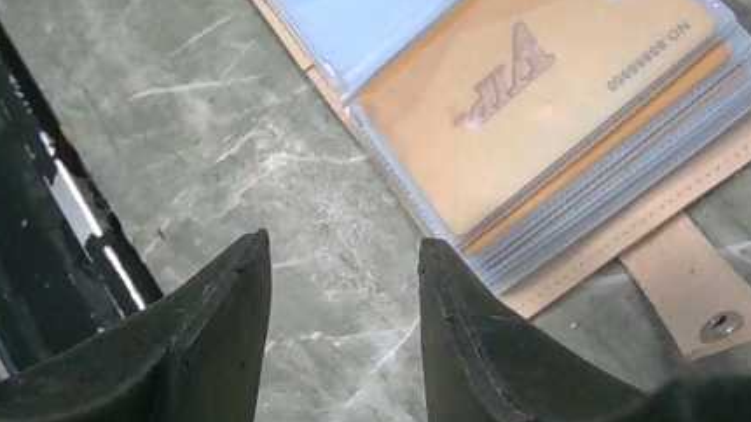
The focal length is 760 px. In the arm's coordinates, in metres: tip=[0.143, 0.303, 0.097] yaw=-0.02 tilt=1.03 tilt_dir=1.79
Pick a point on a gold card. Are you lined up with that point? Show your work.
Gold card: pixel (575, 32)
Spot straight below the gripper: (454, 251)
Offset right in the image ≈ 0.039 m
Offset up in the image ≈ 0.058 m
Image right, in the arm's axes = (cos(yaw), sin(yaw)) = (cos(-0.02), sin(-0.02)) = (1.000, -0.020)
Image up, in the arm's axes = (-sin(yaw), cos(yaw)) = (0.020, 1.000)
Move = offset right × image right + offset up × image up = 0.039 × (1.000, -0.020) + 0.058 × (0.020, 1.000) = (0.040, 0.057) m
New position = tip + move = (0.143, 0.303) + (0.040, 0.057) = (0.183, 0.360) m
Distance to move = √(0.040² + 0.057²) = 0.070 m
Lined up (within 0.02 m)? 0.070 ≥ 0.02, so no
